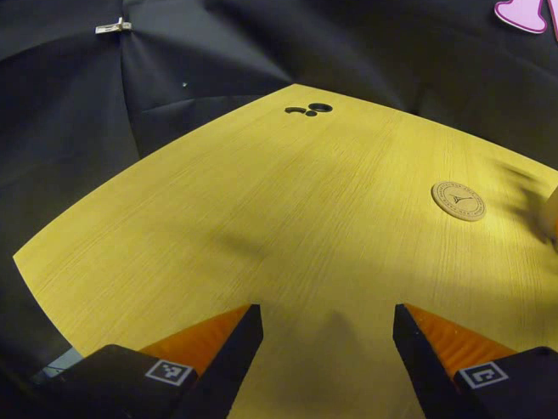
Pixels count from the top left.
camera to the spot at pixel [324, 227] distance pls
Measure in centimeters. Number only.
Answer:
30
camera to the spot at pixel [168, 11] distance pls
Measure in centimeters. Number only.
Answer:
48
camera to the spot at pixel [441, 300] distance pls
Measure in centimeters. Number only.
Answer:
22
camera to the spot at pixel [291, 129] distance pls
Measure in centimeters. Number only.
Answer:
48
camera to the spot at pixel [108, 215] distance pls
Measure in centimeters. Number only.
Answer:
30
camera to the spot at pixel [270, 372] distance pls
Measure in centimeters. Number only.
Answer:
18
